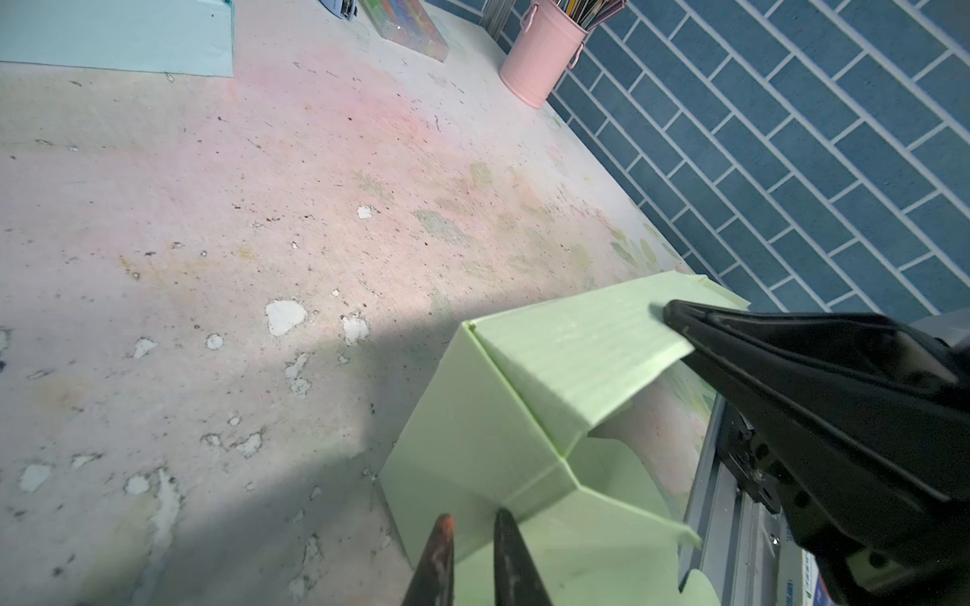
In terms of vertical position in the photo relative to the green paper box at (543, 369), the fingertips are further down.
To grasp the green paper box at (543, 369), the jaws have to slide right.
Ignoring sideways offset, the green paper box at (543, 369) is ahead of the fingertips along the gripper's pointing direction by 0.012 metres.
